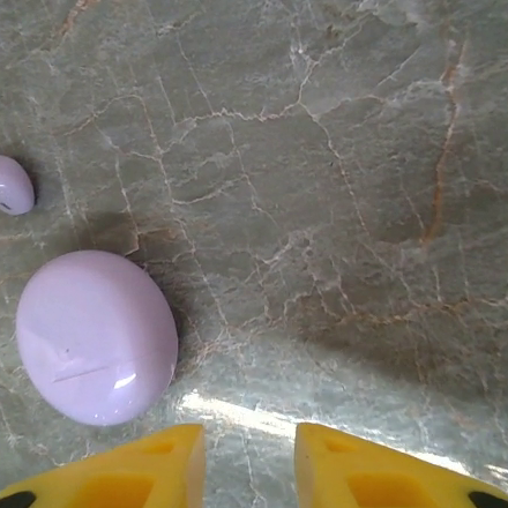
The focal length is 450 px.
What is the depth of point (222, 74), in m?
0.111
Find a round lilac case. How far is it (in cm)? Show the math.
Location: (96, 329)
Endpoints: (57, 257), (136, 414)
Size in pixels = sqrt((136 - 57)^2 + (414 - 257)^2) = 176 px
Actual size: about 4.7 cm
Distance from the camera = focal length * actual size / size in pixels = 450 * 4.7 / 176 = 12.0 cm
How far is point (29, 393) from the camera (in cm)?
15.9
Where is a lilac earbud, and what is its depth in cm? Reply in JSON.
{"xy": [4, 181], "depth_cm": 13.1}
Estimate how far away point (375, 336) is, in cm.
10.9
